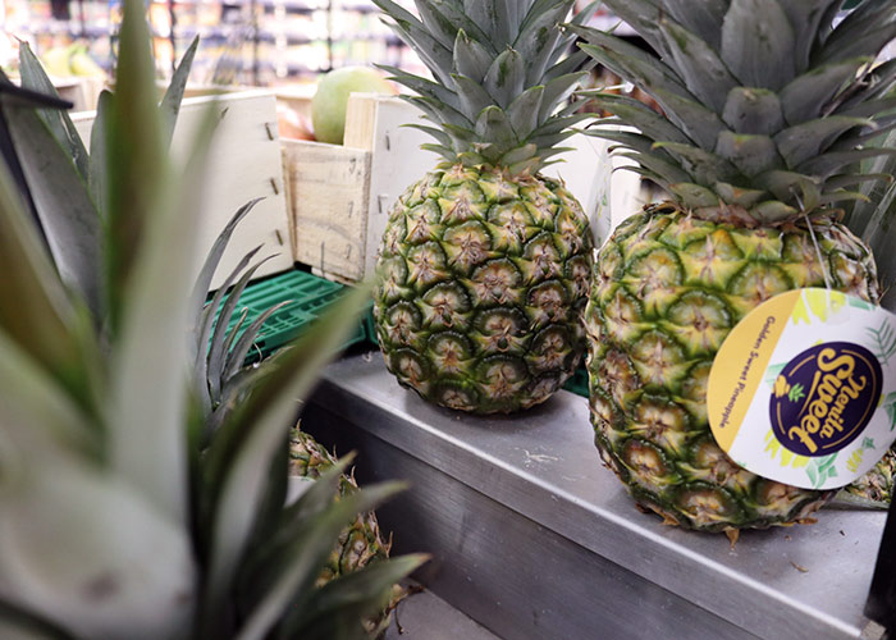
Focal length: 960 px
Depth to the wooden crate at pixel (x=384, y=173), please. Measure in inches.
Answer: 27.9
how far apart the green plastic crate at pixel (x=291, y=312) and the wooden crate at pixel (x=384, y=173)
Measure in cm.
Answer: 12.5
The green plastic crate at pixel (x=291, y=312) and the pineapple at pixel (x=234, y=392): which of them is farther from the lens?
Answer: green plastic crate
